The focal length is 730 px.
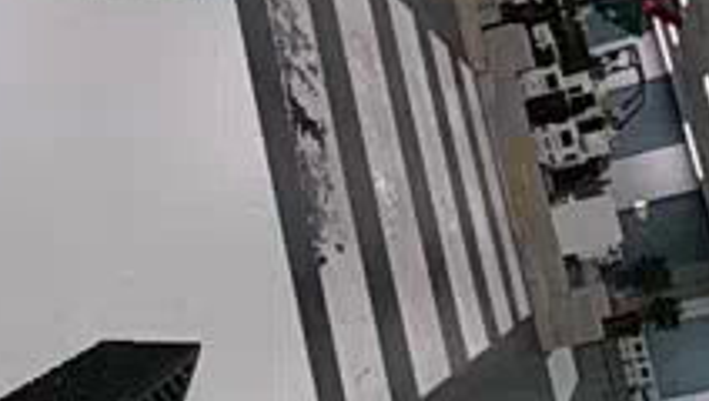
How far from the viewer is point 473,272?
4593 millimetres

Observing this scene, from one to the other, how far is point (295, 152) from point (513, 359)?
3134 mm

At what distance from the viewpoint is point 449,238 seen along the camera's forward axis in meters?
4.256

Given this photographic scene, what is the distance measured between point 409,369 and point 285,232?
3.515 feet

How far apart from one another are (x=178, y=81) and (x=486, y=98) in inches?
252.91

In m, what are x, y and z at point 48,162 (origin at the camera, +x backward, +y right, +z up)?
(-0.434, -0.170, 0.022)

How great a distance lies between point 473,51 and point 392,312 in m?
4.024

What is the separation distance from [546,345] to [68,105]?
640.7 cm

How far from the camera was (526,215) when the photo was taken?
707.4 cm

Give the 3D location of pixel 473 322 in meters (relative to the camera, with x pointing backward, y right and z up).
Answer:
(-4.293, 0.713, -0.722)

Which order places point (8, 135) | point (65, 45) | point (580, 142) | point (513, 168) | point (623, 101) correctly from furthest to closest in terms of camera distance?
point (623, 101), point (580, 142), point (513, 168), point (65, 45), point (8, 135)

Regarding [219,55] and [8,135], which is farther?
[219,55]

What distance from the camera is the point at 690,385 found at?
13784mm

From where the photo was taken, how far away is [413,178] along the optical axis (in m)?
3.860

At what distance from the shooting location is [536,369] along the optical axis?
19.346ft

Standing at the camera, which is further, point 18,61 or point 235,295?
point 235,295

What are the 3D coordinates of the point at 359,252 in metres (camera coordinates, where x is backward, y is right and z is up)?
(-2.910, 0.031, -0.202)

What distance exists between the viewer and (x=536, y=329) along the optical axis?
6.343m

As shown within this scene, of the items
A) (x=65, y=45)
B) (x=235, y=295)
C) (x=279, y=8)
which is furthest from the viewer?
(x=279, y=8)

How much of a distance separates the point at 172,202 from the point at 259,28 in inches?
83.03

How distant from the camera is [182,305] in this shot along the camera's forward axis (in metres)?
0.513

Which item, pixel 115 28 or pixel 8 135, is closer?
pixel 8 135

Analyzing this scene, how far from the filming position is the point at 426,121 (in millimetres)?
4415
